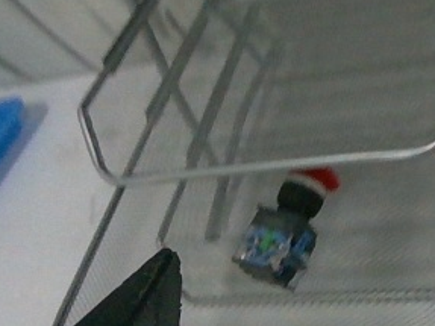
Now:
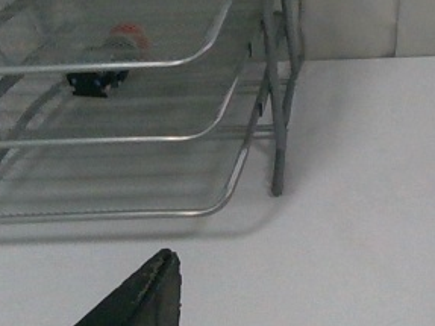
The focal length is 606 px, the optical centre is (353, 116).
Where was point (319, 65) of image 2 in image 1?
out of view
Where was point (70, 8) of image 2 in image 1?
out of view
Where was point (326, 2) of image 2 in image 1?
out of view
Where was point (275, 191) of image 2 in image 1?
out of view
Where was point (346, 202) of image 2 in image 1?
out of view
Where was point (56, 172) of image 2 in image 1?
hidden
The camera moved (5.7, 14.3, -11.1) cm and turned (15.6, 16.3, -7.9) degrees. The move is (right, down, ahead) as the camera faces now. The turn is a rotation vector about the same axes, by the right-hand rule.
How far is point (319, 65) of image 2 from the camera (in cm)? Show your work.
Same point in image 1: out of view, so can't triangulate
Depth ≈ 76.4 cm
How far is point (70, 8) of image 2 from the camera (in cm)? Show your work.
Same point in image 1: out of view, so can't triangulate
Depth ≈ 69.9 cm
